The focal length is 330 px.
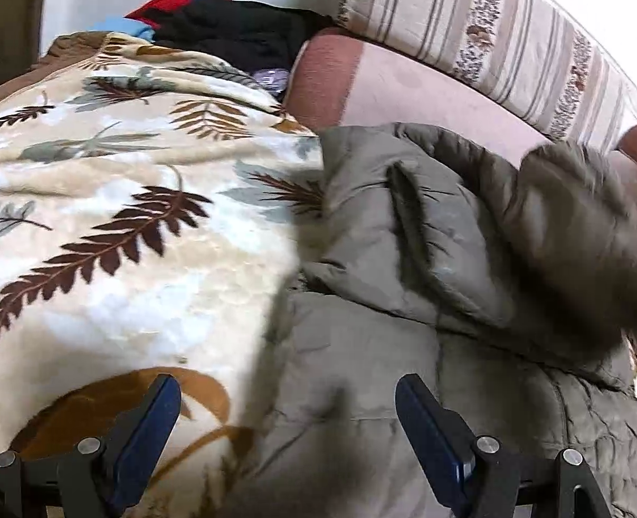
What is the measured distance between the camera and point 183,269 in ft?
0.679

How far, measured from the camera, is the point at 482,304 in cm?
18.2

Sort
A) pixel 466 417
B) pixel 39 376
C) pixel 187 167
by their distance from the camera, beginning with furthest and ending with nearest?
pixel 187 167 → pixel 466 417 → pixel 39 376

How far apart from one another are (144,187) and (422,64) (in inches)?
21.21

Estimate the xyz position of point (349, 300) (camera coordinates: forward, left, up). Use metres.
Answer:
(0.197, -0.019, -0.025)

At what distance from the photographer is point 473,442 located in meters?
0.070

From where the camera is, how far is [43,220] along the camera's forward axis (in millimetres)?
186

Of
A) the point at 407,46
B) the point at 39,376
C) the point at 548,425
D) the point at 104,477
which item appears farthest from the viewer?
the point at 407,46

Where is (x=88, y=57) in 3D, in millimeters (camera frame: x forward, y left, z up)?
(444, 453, 436)

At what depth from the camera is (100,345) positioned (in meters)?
0.145

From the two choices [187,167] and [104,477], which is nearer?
[104,477]

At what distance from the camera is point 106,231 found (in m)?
0.201

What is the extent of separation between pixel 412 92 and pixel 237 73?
303 millimetres

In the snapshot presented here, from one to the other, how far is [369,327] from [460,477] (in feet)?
0.401

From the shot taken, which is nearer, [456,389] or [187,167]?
[456,389]

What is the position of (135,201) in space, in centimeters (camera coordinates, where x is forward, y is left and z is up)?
(22.6, 14.4, 4.9)

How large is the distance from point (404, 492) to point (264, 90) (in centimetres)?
58.9

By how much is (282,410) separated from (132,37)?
28.03 inches

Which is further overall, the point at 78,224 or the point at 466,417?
the point at 78,224

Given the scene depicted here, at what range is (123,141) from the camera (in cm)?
30.4

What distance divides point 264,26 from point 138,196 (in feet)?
1.746

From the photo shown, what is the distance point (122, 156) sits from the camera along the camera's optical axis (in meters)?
0.251

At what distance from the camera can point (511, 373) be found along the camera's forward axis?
0.678 feet
